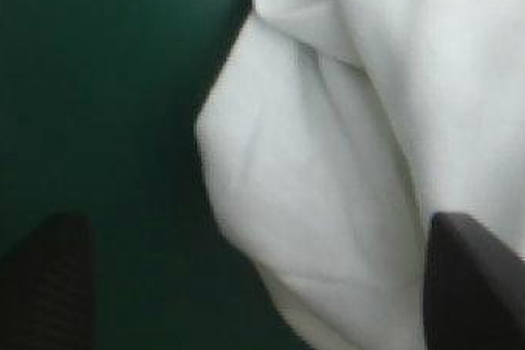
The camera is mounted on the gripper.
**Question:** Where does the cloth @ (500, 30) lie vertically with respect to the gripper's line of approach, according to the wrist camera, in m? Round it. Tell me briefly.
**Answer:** Target offset 0.03 metres up.

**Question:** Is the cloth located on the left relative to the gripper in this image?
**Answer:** no

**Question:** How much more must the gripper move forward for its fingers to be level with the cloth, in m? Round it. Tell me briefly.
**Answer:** The cloth: 0.03 metres.

